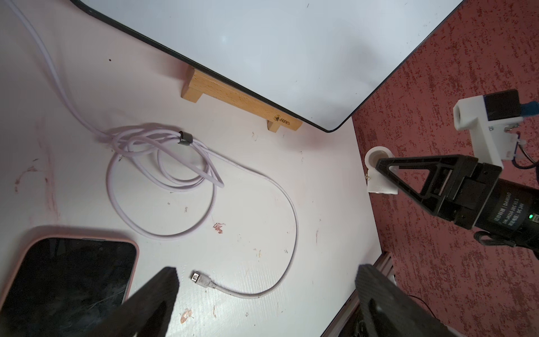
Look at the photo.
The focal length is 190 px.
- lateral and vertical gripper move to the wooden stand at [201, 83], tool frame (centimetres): 7.6 left, 7.0 up
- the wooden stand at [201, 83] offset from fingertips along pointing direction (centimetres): 17.1
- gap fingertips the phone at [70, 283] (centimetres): 17.0
